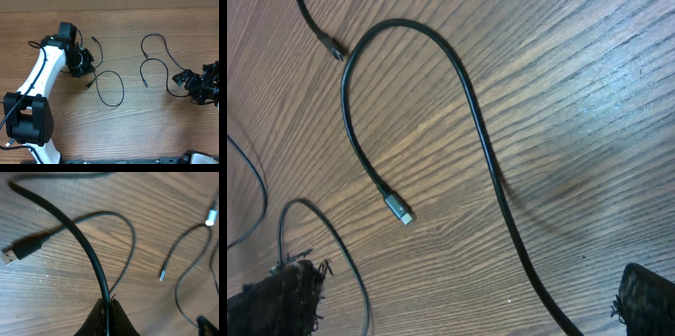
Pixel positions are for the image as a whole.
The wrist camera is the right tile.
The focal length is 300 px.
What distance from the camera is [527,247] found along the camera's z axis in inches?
7.59

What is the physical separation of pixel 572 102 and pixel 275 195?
1.200 feet

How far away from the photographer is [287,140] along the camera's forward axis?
34.4 cm

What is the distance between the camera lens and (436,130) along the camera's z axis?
0.719 ft

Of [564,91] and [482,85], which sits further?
[482,85]

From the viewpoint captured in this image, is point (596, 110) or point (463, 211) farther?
point (463, 211)

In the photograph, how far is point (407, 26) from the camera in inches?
8.52

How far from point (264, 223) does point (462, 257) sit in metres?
0.317

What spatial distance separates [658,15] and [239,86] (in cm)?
43.5

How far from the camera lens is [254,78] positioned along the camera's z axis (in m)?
0.361

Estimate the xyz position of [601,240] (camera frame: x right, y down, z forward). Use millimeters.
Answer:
(85, 41, 164)

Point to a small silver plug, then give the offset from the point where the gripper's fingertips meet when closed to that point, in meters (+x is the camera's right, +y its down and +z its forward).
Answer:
(398, 210), offset (-0.050, 0.000, 0.156)

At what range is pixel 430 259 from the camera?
24.8cm

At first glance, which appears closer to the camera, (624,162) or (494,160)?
(624,162)

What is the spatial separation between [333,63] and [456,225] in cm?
17.8

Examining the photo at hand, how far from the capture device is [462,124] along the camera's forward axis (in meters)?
0.205

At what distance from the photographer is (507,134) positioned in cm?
18.6

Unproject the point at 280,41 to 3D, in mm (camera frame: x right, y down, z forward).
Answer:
(-170, -127, 314)
